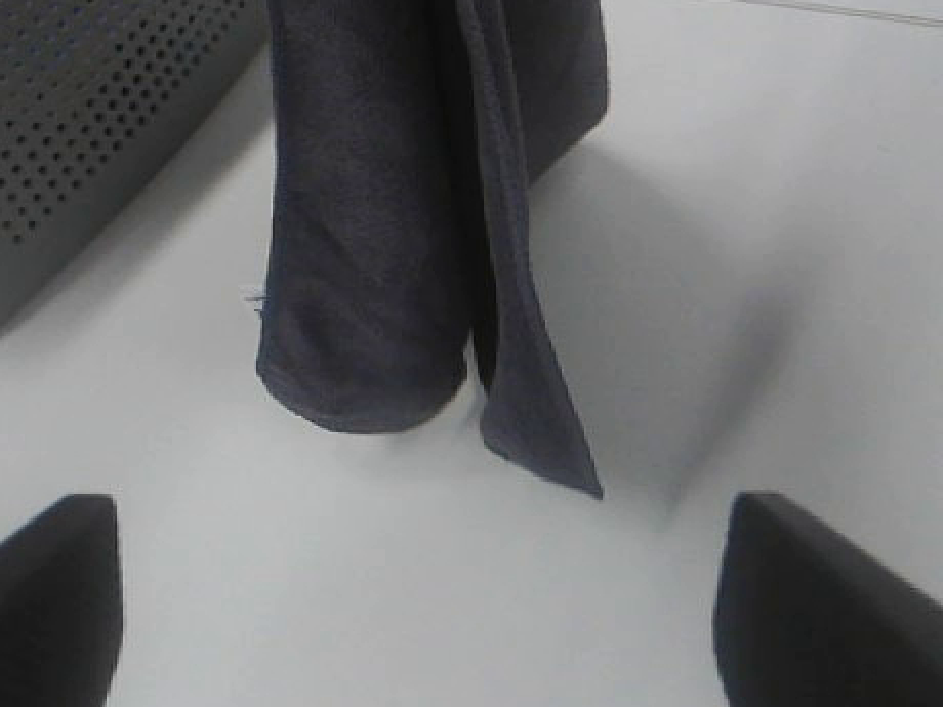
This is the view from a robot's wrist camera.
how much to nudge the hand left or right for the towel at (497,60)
Right by 23 millimeters
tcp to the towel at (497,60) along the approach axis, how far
163 millimeters
